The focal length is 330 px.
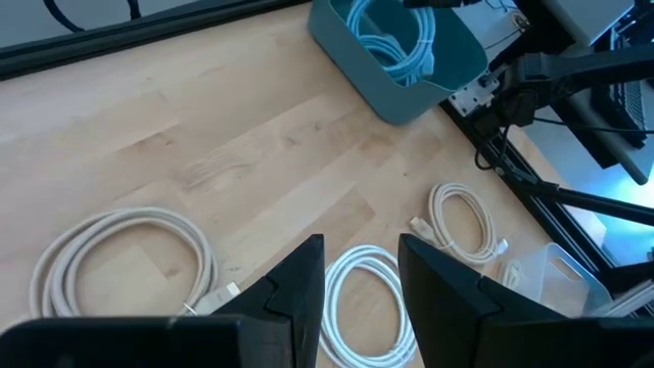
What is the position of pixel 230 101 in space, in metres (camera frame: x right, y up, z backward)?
(-0.127, 0.110, -0.425)

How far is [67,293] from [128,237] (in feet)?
0.209

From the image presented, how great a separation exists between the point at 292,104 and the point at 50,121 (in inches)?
10.69

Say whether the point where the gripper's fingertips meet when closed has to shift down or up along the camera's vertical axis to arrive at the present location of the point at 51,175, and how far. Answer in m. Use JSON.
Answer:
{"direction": "up", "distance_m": 0.031}

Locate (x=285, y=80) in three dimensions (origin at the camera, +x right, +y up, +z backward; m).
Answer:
(-0.064, 0.156, -0.481)

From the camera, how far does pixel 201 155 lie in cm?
38.0

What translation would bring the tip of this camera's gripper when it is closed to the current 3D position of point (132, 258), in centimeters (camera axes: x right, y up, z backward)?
(-19.6, -4.7, -20.0)

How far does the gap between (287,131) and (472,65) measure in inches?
12.93

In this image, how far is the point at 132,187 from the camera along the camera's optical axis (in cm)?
33.4

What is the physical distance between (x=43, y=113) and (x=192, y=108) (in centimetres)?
14.1

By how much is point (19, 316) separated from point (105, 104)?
0.699 feet

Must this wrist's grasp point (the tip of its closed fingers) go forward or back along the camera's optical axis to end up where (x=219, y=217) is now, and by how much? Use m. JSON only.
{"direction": "forward", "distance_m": 0.252}

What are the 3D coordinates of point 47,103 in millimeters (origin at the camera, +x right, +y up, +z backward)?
(-284, 84, -330)

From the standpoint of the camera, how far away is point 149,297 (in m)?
0.303

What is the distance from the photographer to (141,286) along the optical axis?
304 millimetres

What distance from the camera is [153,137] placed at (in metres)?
0.364

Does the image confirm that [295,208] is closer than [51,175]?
No

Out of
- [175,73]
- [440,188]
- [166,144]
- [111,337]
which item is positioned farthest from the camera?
[440,188]

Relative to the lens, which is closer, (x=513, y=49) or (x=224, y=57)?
(x=224, y=57)

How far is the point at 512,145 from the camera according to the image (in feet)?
2.099

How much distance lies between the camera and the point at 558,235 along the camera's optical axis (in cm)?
60.5

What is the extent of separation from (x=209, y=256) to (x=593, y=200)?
1.958 feet

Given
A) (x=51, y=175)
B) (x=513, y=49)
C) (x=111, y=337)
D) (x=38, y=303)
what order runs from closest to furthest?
(x=111, y=337)
(x=38, y=303)
(x=51, y=175)
(x=513, y=49)

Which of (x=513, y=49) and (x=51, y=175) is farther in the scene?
(x=513, y=49)

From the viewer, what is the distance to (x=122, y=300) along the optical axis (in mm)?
293

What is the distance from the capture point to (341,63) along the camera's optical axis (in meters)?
0.518

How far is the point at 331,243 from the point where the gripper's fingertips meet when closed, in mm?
303
